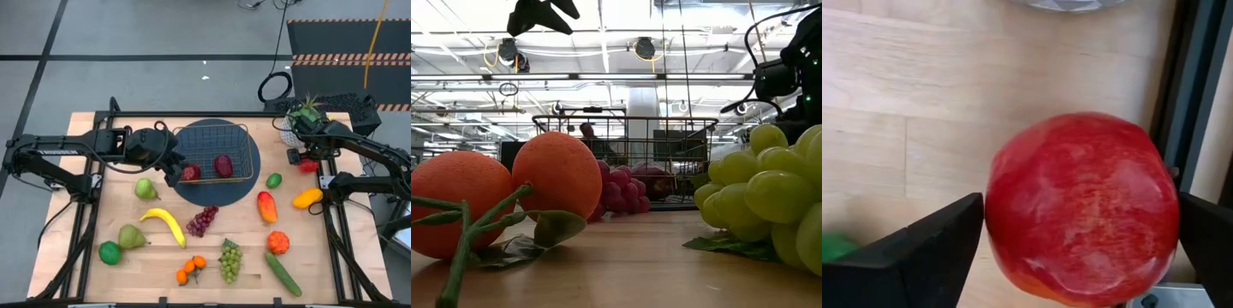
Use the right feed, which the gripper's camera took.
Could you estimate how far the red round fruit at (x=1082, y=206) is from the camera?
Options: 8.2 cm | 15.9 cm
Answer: 8.2 cm
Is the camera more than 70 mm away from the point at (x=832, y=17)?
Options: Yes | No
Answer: Yes
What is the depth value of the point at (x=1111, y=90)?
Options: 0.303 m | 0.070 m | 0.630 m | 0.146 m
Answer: 0.146 m
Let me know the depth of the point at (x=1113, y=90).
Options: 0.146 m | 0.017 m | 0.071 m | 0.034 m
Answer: 0.146 m
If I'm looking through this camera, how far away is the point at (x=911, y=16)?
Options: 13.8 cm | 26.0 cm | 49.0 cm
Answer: 13.8 cm
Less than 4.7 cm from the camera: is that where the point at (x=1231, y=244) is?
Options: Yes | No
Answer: No
